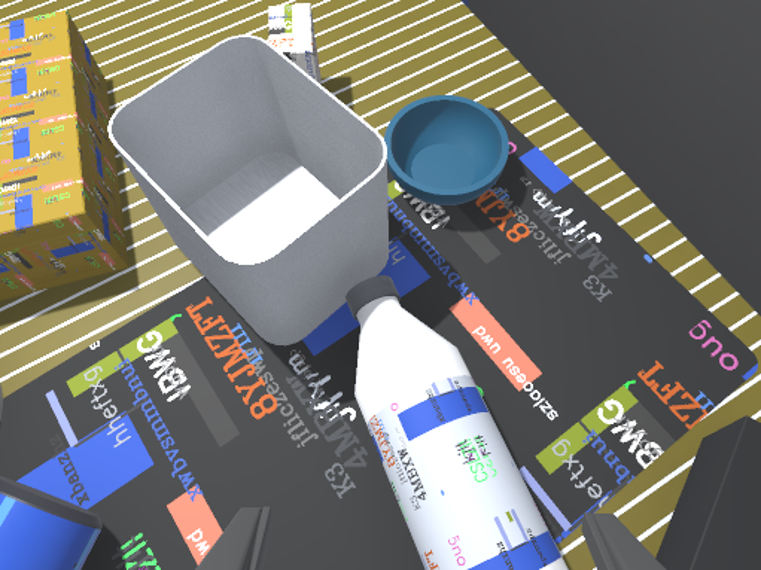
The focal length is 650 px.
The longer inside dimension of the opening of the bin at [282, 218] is 12.8 cm.
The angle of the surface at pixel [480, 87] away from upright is 90 deg.
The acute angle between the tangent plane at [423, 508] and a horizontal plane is 47 deg.
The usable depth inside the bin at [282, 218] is 11.0 cm.
